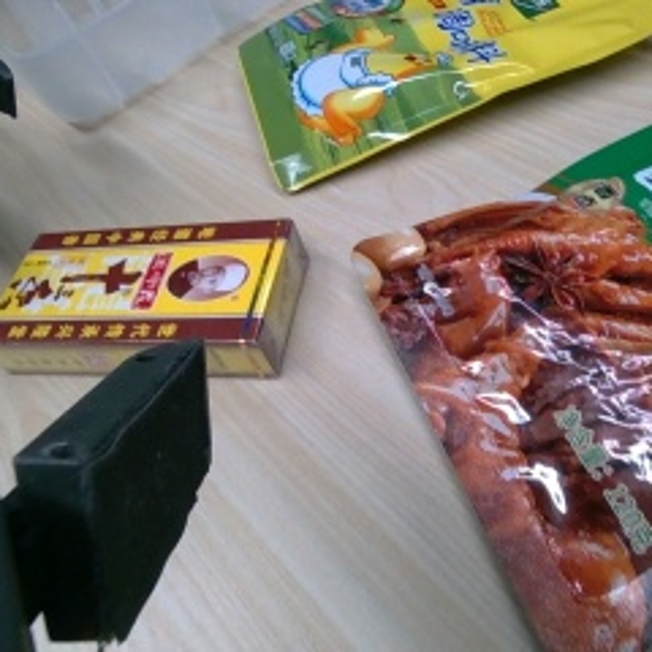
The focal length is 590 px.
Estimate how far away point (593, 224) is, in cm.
21.1
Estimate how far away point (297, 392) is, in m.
0.211
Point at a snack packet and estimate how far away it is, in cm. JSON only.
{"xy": [365, 71], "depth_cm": 28.1}
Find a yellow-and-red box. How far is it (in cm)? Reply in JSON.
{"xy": [118, 292], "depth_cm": 22.5}
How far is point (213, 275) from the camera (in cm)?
21.9
